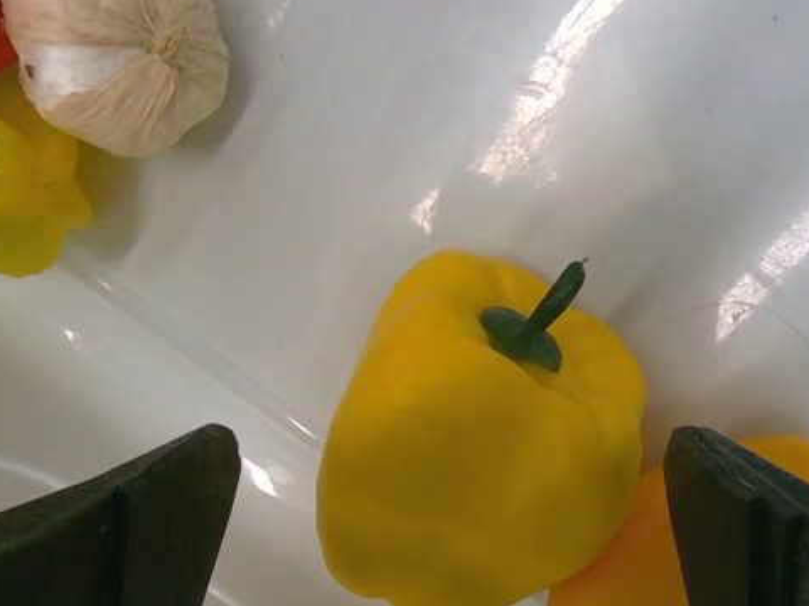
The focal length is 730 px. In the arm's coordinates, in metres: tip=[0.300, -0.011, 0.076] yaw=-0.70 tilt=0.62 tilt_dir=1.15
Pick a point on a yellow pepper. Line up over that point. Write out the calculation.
Yellow pepper: pixel (481, 460)
Going straight down, the gripper lands at: (449, 441)
Offset right in the picture ≈ 0.008 m
Offset up in the picture ≈ -0.001 m
Picture right, in the arm's axes = (cos(yaw), sin(yaw)) = (cos(-0.70), sin(-0.70)) = (0.765, -0.644)
Picture up, in the arm's axes = (-sin(yaw), cos(yaw)) = (0.644, 0.765)
Move = offset right × picture right + offset up × picture up = 0.008 × (0.765, -0.644) + (-0.001) × (0.644, 0.765) = (0.005, -0.006) m
Target = tip + move = (0.300, -0.011) + (0.005, -0.006) = (0.305, -0.017) m
Length of the move = √(0.005² + (-0.006)²) = 0.008 m
Lined up before the move (within 0.02 m)? 0.008 < 0.02, so yes
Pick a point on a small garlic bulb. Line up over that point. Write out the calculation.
Small garlic bulb: pixel (108, 9)
Going straight down, the gripper lands at: (449, 441)
Offset right in the picture ≈ -0.080 m
Offset up in the picture ≈ 0.088 m
Picture right, in the arm's axes = (cos(yaw), sin(yaw)) = (cos(-0.70), sin(-0.70)) = (0.765, -0.644)
Picture up, in the arm's axes = (-sin(yaw), cos(yaw)) = (0.644, 0.765)
Move = offset right × picture right + offset up × picture up = -0.080 × (0.765, -0.644) + 0.088 × (0.644, 0.765) = (-0.005, 0.119) m
Target = tip + move = (0.300, -0.011) + (-0.005, 0.119) = (0.295, 0.108) m
Length of the move = √((-0.005)² + 0.119²) = 0.119 m
Lined up before the move (within 0.02 m)? 0.119 ≥ 0.02, so no
